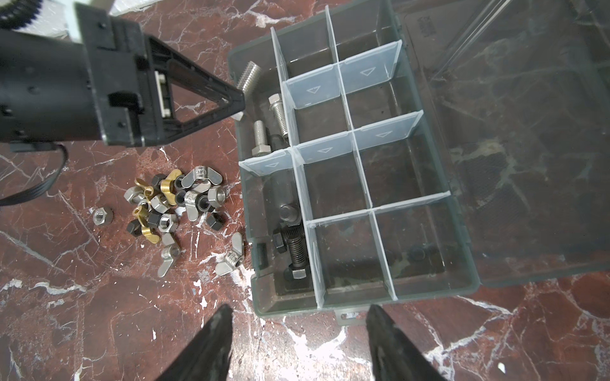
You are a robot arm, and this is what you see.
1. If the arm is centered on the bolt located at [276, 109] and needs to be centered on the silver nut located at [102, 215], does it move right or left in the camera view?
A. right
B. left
B
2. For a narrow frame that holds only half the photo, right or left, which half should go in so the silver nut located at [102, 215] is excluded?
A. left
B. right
B
